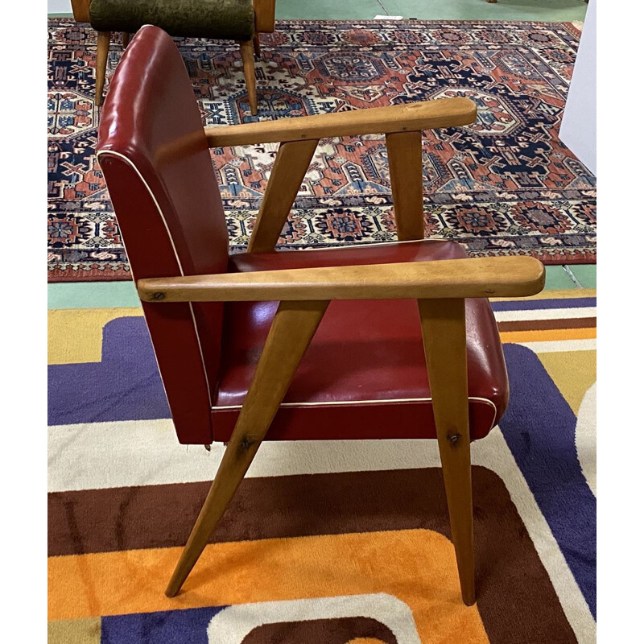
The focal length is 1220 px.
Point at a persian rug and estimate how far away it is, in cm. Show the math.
Position in the image: (349, 175)
Edge pixels: (51, 142), (555, 134)
Size in pixels = √((555 − 51)² + (142 − 134)²) = 504 px
Physical size ≈ 159.2 cm
Distance = focal length × physical size ÷ size in pixels = 1220 × 159.2 ÷ 504 = 385.4 cm
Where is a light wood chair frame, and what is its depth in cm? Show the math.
Position in the image: (350, 283)
Edge pixels: (173, 593), (370, 110)
Size in pixels = √((370 − 173)² + (593 − 110)²) = 522 px
Physical size ≈ 85.2 cm
Distance = focal length × physical size ÷ size in pixels = 1220 × 85.2 ÷ 522 = 199.1 cm
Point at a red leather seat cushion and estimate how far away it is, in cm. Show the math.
Position in the image: (357, 357)
Edge pixels: (222, 352), (502, 361)
Size in pixels = √((502 − 222)² + (361 − 352)²) = 280 px
Physical size ≈ 47.7 cm
Distance = focal length × physical size ÷ size in pixels = 1220 × 47.7 ÷ 280 = 207.8 cm
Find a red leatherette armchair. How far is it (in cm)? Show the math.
Position in the image: (299, 300)
Edge pixels: (106, 99), (472, 602)
Size in pixels = √((472 − 106)² + (602 − 99)²) = 622 px
Physical size ≈ 104.2 cm
Distance = focal length × physical size ÷ size in pixels = 1220 × 104.2 ÷ 622 = 204.4 cm
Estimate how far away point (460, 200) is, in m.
3.511
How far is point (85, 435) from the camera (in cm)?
254.8
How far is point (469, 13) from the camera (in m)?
5.156
